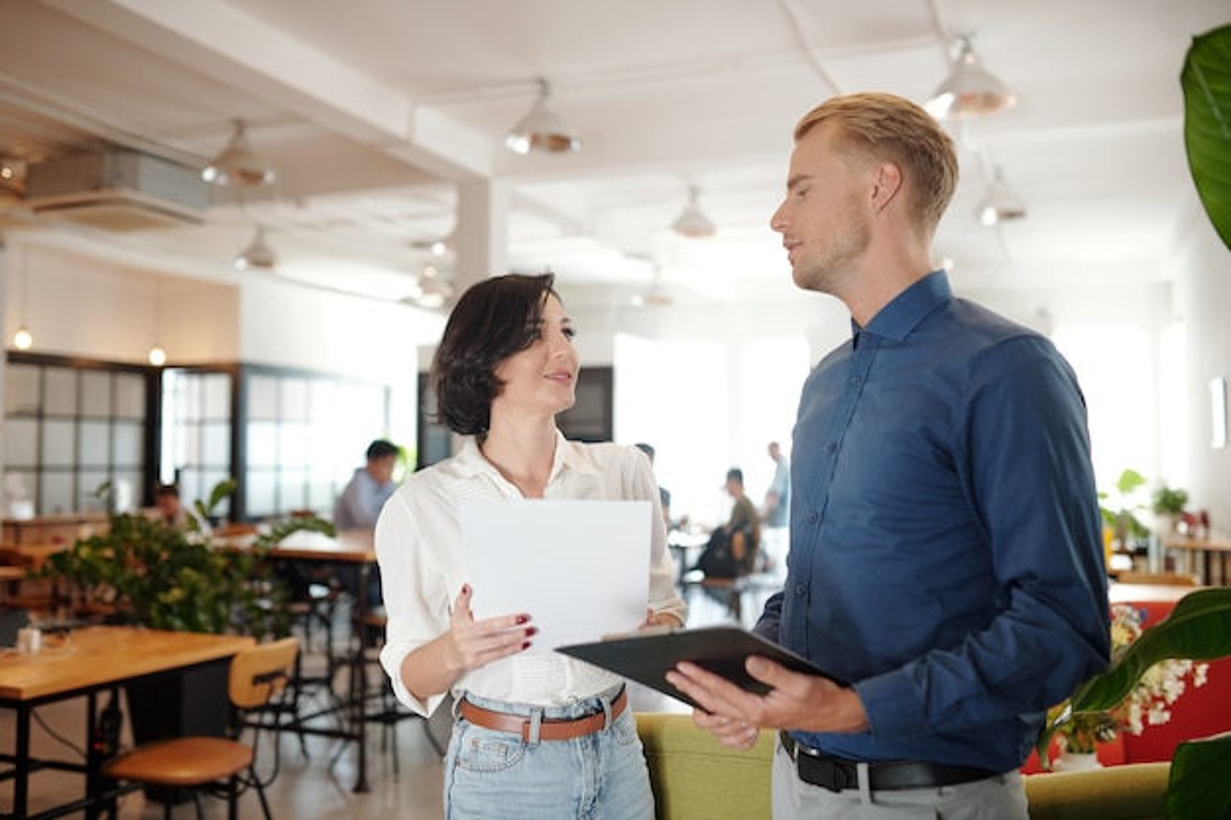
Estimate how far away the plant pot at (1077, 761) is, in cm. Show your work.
Opposite edges: (1052, 769), (1103, 766)
Real size ≈ 12.8 cm
Size in the image = √((1103 − 1052)² + (769 − 766)²) = 51 px
Focal length ≈ 1080 px
Depth = focal length × real size / size in the image = 1080 × 12.8 / 51 = 271.1 cm
